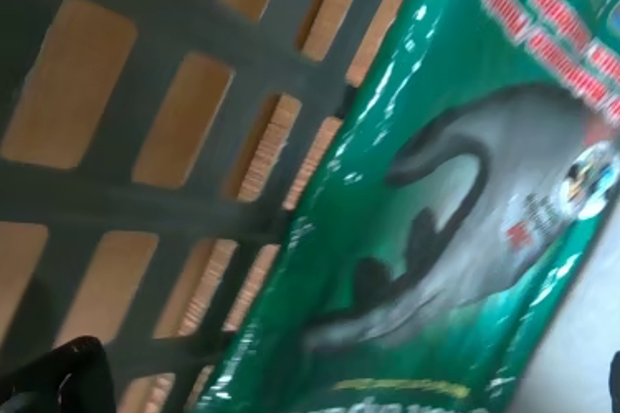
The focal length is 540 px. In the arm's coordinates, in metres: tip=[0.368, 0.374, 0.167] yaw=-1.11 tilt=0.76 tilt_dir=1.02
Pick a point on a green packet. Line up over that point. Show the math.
Green packet: at (558, 23)
Where the gripper would land: (501, 315)
Error right in the image ≈ 0.028 m
Error up in the image ≈ 0.085 m
Image right, in the arm's axes = (cos(yaw), sin(yaw)) = (cos(-1.11), sin(-1.11)) = (0.445, -0.896)
Image up, in the arm's axes = (-sin(yaw), cos(yaw)) = (0.896, 0.445)
Move = error right * image right + error up * image up = 0.028 * (0.445, -0.896) + 0.085 * (0.896, 0.445) = (0.089, 0.013) m
New position = tip + move = (0.368, 0.374) + (0.089, 0.013) = (0.457, 0.387) m
Length of the move = sqrt(0.089^2 + 0.013^2) = 0.090 m
Already lined up (within 0.02 m)? 0.090 >= 0.02, so no
